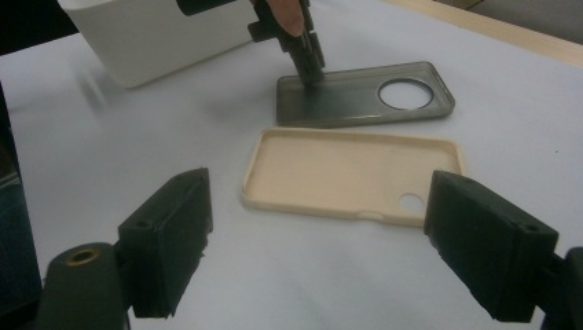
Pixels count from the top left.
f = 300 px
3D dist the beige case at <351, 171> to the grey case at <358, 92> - 0.105 meters.
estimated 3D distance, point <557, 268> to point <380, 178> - 0.173 meters.
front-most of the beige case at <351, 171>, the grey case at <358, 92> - The beige case.
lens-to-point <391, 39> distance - 0.376 meters.
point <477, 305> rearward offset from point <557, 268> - 0.107 meters.
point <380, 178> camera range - 0.236 meters.
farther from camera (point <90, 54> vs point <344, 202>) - Point <90, 54>.
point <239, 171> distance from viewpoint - 0.253 meters.
